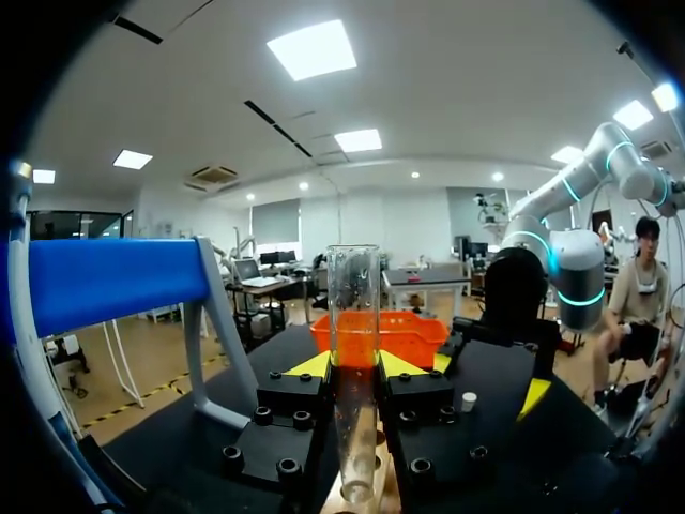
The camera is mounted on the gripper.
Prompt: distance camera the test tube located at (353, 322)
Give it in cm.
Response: 8 centimeters

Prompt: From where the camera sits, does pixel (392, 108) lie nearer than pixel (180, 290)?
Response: no

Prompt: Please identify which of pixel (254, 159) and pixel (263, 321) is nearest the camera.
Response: pixel (263, 321)

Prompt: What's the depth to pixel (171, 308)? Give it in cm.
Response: 313 centimeters

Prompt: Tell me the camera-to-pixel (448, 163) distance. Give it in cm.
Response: 347 centimeters

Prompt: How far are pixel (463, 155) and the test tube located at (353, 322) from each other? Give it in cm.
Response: 421 centimeters

